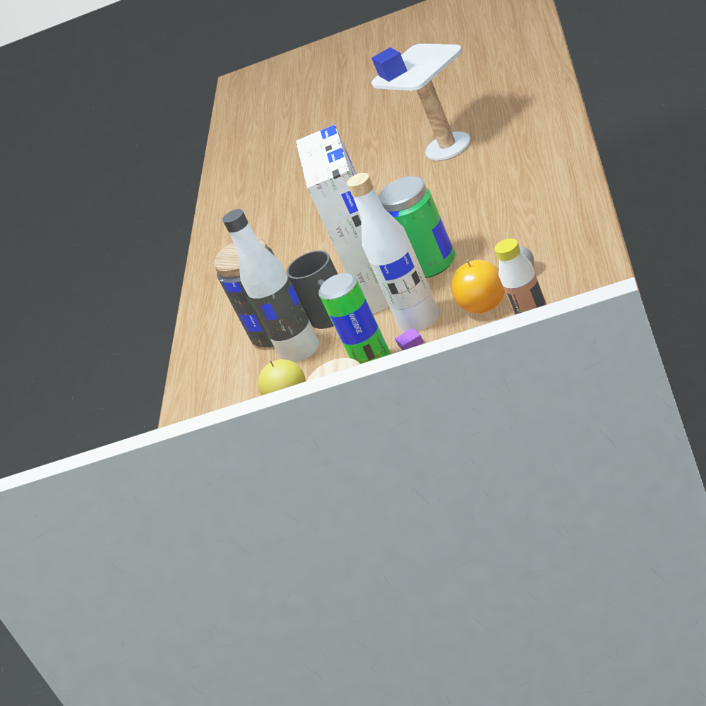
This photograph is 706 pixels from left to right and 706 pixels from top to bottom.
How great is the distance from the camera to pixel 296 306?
204.8 centimetres

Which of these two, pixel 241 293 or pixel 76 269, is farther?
pixel 76 269

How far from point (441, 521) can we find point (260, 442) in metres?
0.197

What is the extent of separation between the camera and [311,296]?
2089 millimetres

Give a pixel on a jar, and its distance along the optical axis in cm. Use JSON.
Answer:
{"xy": [419, 223], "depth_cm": 206.8}

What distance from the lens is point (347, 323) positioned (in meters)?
1.940

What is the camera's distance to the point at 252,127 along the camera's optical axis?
276.8 centimetres

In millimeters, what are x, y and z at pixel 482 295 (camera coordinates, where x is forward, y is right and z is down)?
(1962, 170, -75)

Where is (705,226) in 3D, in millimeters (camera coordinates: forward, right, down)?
(3429, 808, -289)

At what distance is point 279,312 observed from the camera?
2.033 metres

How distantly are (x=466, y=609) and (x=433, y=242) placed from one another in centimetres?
71.4

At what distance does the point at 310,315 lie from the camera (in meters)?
2.117

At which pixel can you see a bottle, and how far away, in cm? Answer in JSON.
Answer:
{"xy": [518, 277], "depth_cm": 187.4}

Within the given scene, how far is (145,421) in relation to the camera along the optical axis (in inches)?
144.71

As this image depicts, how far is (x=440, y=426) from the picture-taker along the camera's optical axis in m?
1.373

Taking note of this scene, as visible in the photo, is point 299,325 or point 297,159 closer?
point 299,325

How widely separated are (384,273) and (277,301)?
0.155 metres

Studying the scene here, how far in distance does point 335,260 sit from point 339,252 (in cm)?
21.8

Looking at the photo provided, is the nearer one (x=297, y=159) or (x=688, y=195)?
(x=297, y=159)
